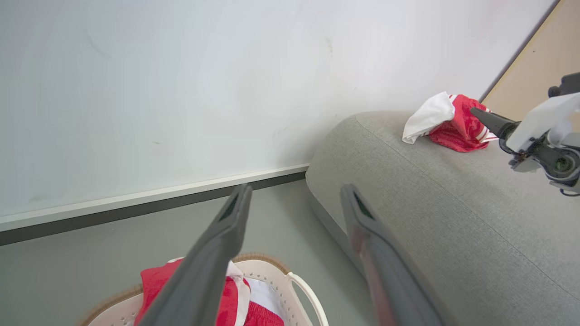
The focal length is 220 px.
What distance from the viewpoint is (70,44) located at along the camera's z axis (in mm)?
275

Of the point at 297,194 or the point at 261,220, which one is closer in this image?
the point at 261,220

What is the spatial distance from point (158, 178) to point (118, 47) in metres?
0.268

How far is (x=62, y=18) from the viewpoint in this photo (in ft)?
0.835

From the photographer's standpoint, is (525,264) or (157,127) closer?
(525,264)

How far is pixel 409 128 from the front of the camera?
435 millimetres

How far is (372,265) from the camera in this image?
2.80 inches

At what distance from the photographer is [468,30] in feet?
2.464

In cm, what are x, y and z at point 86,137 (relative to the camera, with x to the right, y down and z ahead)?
(-34.1, -5.9, 35.7)

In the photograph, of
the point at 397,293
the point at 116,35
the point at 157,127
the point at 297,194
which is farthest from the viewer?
the point at 297,194

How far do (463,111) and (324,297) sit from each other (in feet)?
1.568

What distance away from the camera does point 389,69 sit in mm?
669

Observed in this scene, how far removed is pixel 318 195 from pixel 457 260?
0.314 metres

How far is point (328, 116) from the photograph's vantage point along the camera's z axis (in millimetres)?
667

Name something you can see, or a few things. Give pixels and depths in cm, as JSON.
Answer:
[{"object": "seat", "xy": [453, 226], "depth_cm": 35.4}]

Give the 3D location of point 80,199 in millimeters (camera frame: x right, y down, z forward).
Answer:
(-412, 52, 418)

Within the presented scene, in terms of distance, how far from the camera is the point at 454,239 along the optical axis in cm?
35.0

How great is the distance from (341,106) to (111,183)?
609 millimetres
